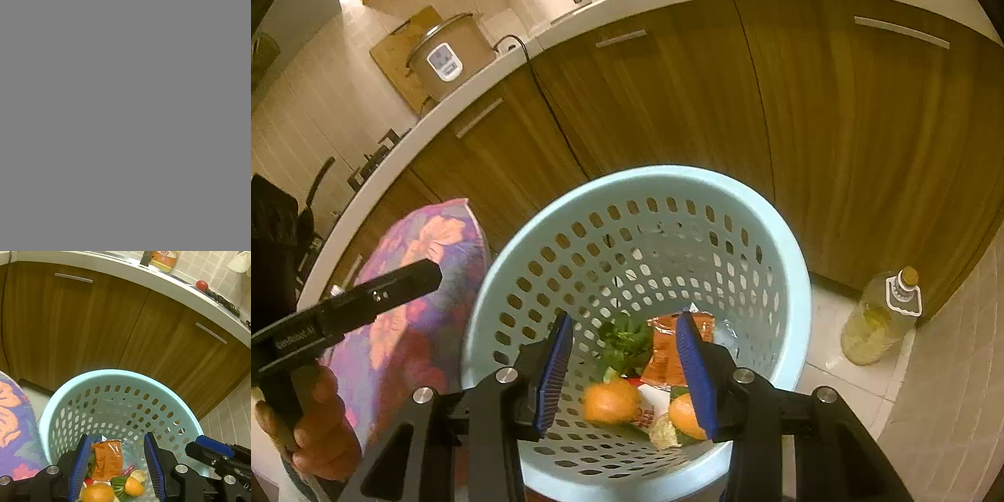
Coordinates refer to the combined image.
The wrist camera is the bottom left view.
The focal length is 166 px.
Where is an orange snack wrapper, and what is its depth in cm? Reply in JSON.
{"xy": [108, 458], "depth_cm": 36.2}
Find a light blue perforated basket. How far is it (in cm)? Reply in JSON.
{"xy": [118, 380], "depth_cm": 30.4}
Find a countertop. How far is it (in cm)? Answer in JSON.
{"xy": [91, 259], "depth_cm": 36.6}
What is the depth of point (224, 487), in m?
0.06
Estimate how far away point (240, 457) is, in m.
0.17
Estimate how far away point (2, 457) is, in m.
0.11
